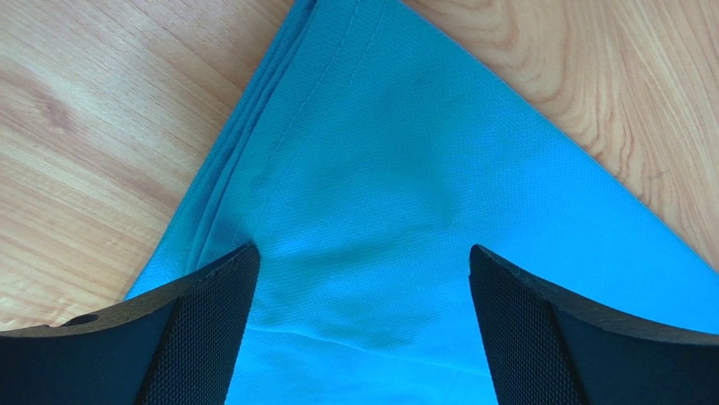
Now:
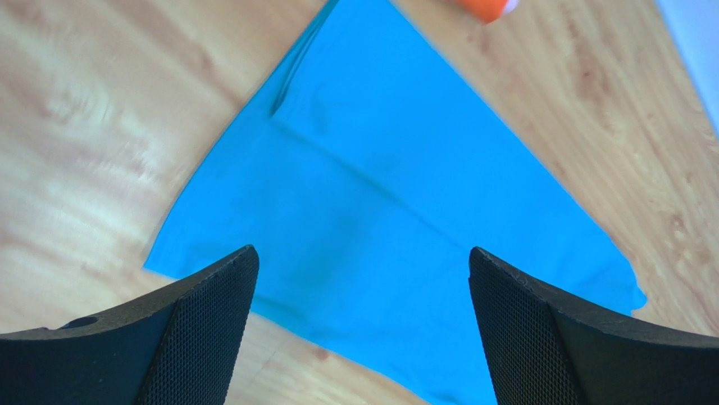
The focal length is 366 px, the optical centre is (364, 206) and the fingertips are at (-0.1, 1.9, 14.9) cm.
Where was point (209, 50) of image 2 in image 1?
[55, 88]
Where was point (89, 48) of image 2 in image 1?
out of view
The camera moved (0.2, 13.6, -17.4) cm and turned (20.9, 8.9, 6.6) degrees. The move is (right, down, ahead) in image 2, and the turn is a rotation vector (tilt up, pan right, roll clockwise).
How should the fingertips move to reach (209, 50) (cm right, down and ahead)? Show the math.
Same point in image 1: (55, 88)
Lens distortion: small
With the camera's turn undone = (55, 88) rotated by (-20.9, -8.9, -6.6) degrees = (-49, 262)
Shift in x = -49 − 209 = -258 px
Pixels from centre = -49 − 364 = -413 px
Depth = (focal length × move right − pixels from centre × move ahead) / shift = (366 × 0.2 − (-413) × (-17.4)) / (-258) = (73.2 − 7186.2) / (-258) = -7113 / (-258) = 27.6 cm
Right of the camera ≈ -11.8 cm
Down from the camera ≈ -11.9 cm
Offset = (right, down, depth) − fingertips = (-11.8, -11.9, 27.6) − (-0.1, 1.9, 14.9) = (-11.7, -13.8, 12.7) cm
Between the fingers? no
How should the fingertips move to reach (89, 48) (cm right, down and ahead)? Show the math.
Same point in image 1: out of view, so can't triangulate
Depth ≈ 24.3 cm
Right of the camera ≈ -18.5 cm
Down from the camera ≈ -10.6 cm
Offset = (right, down, depth) − fingertips = (-18.5, -10.6, 24.3) − (-0.1, 1.9, 14.9) = (-18.4, -12.5, 9.4) cm
Between the fingers? no
